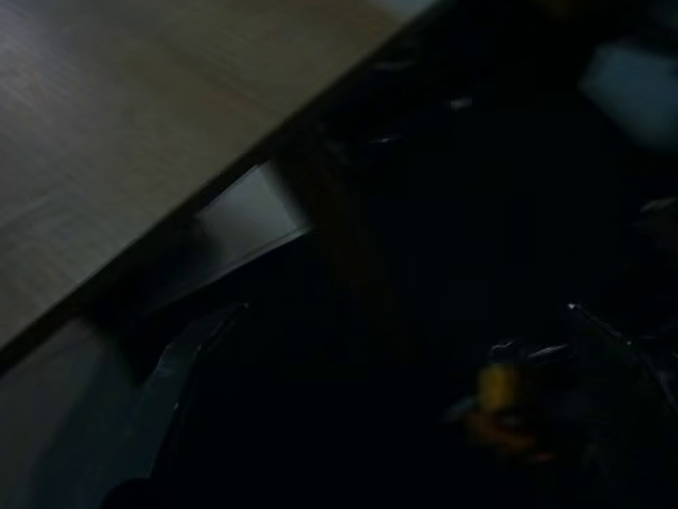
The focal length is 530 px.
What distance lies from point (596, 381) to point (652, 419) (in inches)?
0.63

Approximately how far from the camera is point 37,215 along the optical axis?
0.532 feet

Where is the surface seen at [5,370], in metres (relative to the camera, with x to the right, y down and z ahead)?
(-0.090, 0.031, 0.146)

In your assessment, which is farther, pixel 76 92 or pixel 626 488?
pixel 76 92

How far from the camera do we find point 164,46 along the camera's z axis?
20.2cm

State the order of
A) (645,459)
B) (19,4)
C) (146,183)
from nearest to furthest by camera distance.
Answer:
(645,459) → (146,183) → (19,4)

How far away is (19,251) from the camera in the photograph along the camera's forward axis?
0.156 meters

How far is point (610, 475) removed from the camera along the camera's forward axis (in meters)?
0.082

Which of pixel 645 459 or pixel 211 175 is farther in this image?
pixel 211 175

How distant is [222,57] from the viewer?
19.8 cm

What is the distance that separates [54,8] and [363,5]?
0.409 feet

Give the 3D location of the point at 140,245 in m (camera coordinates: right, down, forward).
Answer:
(-0.058, -0.003, 0.158)

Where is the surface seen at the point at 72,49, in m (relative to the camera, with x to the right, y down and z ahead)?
(-0.100, -0.077, 0.202)

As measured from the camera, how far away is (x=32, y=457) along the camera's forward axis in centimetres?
89.4

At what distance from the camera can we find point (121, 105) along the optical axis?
0.609ft

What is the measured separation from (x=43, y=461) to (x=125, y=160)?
90.8cm

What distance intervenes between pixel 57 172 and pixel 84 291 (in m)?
0.044

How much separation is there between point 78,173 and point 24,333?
0.053 metres

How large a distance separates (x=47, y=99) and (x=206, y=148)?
0.208 feet

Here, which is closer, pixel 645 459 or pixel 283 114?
pixel 645 459

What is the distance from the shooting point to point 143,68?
19.5cm

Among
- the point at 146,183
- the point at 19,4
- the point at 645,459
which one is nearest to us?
the point at 645,459

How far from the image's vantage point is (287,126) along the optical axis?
182mm
